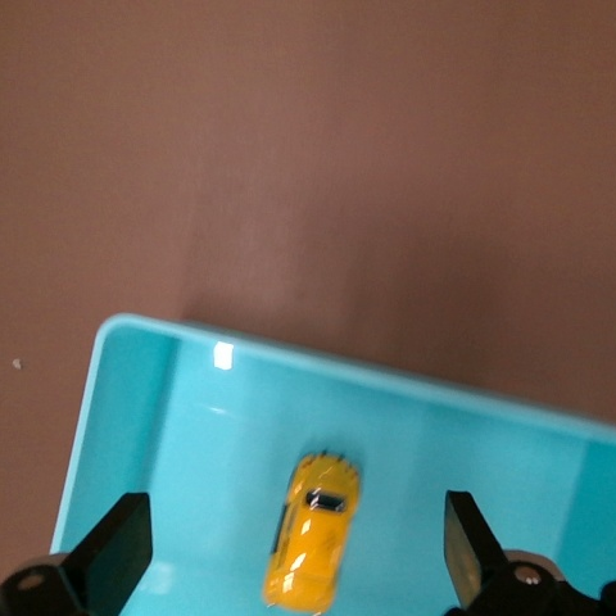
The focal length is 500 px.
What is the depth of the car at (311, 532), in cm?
31.6
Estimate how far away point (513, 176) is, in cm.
33.8
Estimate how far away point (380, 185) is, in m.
0.335
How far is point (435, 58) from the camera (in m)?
0.332
